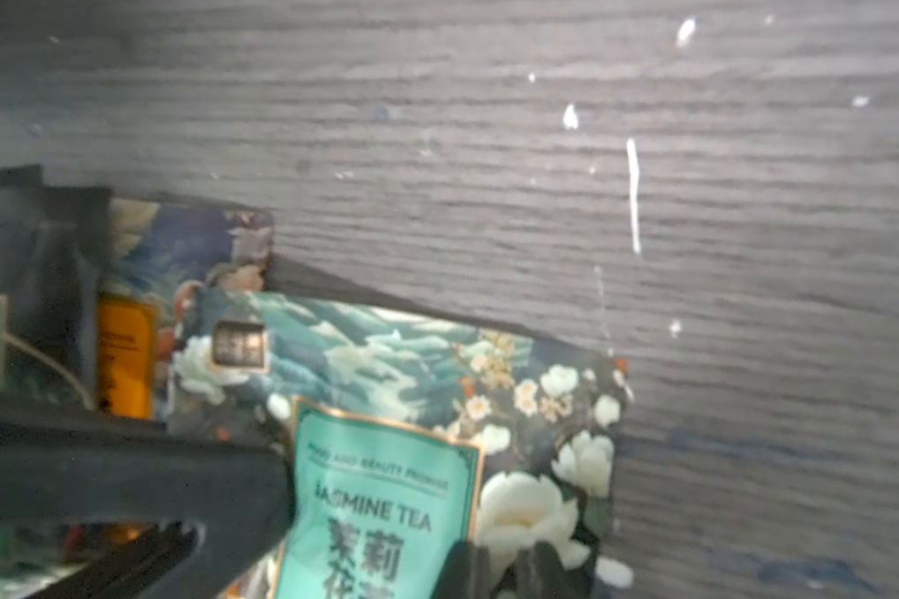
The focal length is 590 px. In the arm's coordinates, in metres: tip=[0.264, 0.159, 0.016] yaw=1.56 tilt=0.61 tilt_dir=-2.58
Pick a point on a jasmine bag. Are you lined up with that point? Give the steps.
Jasmine bag: pixel (376, 495)
Going straight down, the gripper lands at: (523, 568)
Error right in the picture ≈ -0.023 m
Error up in the picture ≈ 0.010 m
Picture right, in the arm's axes = (cos(yaw), sin(yaw)) = (cos(1.56), sin(1.56)) = (0.011, 1.000)
Picture up, in the arm's axes = (-sin(yaw), cos(yaw)) = (-1.000, 0.011)
Move = error right * picture right + error up * picture up = -0.023 * (0.011, 1.000) + 0.010 * (-1.000, 0.011) = (-0.010, -0.023) m
Goal = tip + move = (0.264, 0.159) + (-0.010, -0.023) = (0.254, 0.136) m
Length of the move = sqrt((-0.010)^2 + (-0.023)^2) = 0.025 m
Lined up (within 0.02 m)? 0.025 >= 0.02, so no
